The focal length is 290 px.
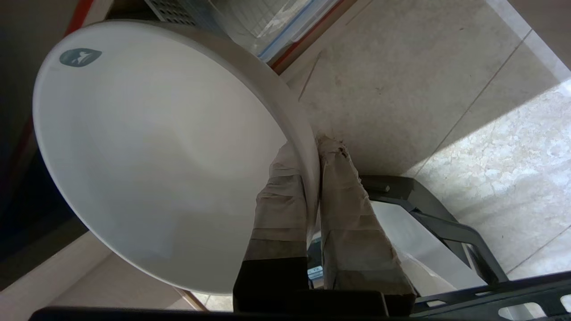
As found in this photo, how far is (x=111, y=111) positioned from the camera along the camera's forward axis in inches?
4.43

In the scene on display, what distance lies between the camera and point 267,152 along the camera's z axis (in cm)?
12.2

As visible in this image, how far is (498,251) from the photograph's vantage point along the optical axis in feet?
2.276

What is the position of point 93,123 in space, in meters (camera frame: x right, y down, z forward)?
(-0.076, -0.016, 0.111)

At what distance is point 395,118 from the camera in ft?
2.107

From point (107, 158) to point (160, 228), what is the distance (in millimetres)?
39

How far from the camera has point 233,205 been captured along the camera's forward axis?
13.8 centimetres

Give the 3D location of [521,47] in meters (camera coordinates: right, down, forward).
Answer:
(0.428, -0.212, 0.520)

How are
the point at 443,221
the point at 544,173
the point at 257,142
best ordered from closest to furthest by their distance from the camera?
the point at 257,142
the point at 443,221
the point at 544,173

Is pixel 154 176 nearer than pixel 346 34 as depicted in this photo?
Yes

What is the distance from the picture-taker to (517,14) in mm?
503

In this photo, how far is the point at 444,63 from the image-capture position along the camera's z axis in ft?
1.871

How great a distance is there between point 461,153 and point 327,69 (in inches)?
13.81

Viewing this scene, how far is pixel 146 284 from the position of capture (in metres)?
1.050

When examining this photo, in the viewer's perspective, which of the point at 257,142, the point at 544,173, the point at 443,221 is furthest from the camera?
the point at 544,173

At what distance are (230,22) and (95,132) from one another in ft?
1.000

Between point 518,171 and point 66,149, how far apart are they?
764mm

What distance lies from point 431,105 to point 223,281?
0.611 meters

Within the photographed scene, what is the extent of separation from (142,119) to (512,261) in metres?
0.875

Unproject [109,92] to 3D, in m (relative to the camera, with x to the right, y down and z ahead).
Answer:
(-0.067, -0.027, 0.106)

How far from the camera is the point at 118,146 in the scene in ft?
0.398

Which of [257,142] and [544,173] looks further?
[544,173]

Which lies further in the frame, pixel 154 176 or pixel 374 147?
pixel 374 147
